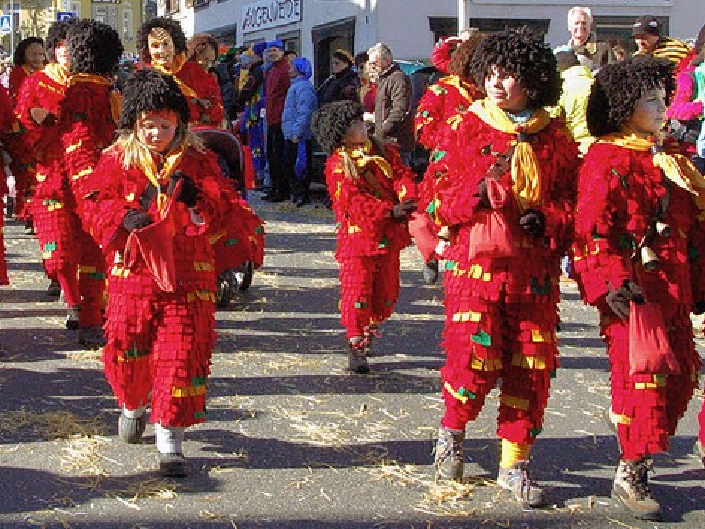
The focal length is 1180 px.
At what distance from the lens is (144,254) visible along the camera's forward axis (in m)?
5.21

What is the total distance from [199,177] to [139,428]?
126 cm

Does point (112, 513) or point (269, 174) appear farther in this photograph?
point (269, 174)

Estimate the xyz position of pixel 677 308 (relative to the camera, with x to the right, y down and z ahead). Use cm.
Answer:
(135, 18, 488)

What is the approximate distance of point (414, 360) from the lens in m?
7.66

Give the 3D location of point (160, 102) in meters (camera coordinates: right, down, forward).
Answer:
(-0.88, -0.74, 5.43)

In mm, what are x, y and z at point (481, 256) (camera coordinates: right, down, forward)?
(542, -34, 4954)

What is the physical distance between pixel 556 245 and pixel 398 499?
1285mm

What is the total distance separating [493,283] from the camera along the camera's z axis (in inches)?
196

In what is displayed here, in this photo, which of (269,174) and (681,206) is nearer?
(681,206)

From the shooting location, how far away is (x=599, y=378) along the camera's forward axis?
23.7ft

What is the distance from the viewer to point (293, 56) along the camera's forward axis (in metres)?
17.1

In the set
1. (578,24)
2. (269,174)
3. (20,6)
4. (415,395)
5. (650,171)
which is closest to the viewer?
(650,171)

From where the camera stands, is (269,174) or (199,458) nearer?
(199,458)

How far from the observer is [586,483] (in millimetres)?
5321

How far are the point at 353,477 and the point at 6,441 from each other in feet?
5.77

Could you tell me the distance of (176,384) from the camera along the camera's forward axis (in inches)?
206

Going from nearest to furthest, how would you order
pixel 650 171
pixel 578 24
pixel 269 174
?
pixel 650 171 < pixel 578 24 < pixel 269 174

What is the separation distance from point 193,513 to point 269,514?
313mm

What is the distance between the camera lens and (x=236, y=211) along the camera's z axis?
18.3 feet

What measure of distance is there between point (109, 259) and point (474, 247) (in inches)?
68.2

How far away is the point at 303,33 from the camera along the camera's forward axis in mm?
24858

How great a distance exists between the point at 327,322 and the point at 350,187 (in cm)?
186
